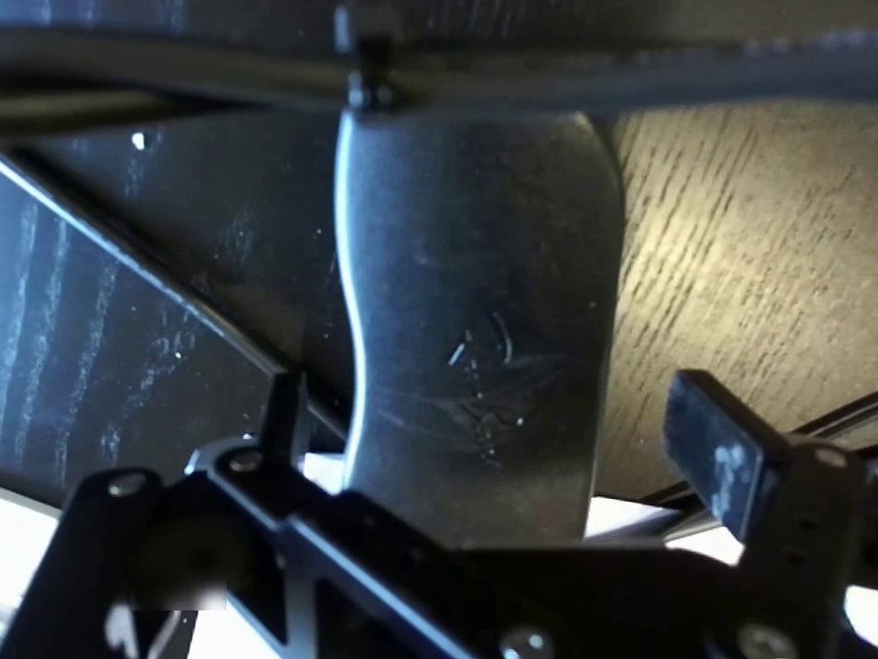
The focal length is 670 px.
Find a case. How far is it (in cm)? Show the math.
Position in the image: (482, 293)
Endpoints: (352, 331), (612, 331)
Size in pixels = 612 - 352 = 260 px
Physical size ≈ 6.5 cm
Depth = focal length · physical size / size in pixels = 670 · 6.5 / 260 = 16.8 cm
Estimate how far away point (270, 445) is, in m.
0.12
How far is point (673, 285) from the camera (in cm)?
20.6
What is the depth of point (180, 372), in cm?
22.8
